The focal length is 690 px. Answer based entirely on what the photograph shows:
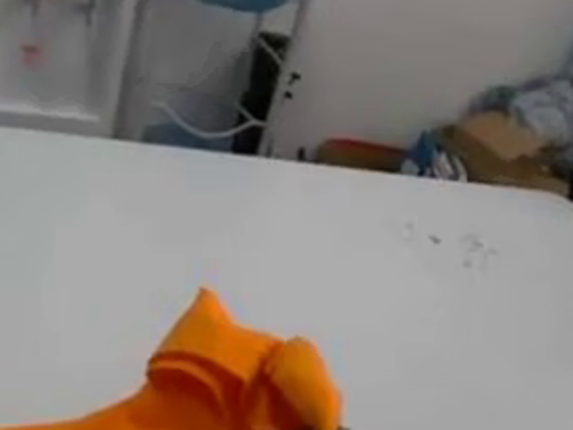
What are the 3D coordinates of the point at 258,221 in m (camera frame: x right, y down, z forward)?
(-0.024, 0.006, 0.595)

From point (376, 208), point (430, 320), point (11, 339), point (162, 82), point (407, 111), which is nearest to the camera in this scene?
point (11, 339)

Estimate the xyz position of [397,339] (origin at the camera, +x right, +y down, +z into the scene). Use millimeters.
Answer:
(81, 92, 497)

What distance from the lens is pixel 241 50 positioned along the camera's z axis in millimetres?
2015

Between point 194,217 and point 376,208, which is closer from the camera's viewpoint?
point 194,217

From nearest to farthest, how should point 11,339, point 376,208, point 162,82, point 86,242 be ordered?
point 11,339 < point 86,242 < point 376,208 < point 162,82

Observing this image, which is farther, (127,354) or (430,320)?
(430,320)

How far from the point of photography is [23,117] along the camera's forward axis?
150.0 cm

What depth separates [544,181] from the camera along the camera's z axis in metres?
2.289

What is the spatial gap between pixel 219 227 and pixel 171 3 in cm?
144.7

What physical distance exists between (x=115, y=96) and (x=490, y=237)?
1076 mm

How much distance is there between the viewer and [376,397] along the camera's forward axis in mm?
427

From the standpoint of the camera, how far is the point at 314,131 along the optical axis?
230.5 cm

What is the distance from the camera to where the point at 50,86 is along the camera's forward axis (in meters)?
1.518

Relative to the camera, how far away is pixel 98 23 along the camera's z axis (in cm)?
148.8

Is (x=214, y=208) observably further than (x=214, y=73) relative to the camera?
No

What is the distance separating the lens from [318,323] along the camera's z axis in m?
0.484

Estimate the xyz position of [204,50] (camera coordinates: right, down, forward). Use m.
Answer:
(-0.230, -0.454, 1.974)

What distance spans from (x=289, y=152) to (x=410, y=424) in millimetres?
1917

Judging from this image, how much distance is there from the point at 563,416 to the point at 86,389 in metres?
0.329

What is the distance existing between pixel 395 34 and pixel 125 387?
2.033 metres

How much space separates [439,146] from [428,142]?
37mm

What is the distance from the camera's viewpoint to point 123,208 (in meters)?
0.540
